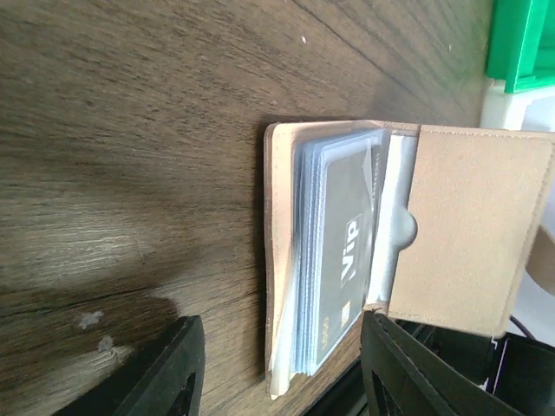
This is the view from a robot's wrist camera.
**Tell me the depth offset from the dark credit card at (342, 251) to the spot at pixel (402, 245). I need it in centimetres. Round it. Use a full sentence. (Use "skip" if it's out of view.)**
The spot at pixel (402, 245) is more remote from the camera than the dark credit card at (342, 251) by 3 centimeters.

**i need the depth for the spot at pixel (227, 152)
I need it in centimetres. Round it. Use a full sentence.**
The camera is separated from the spot at pixel (227, 152) by 10 centimeters.

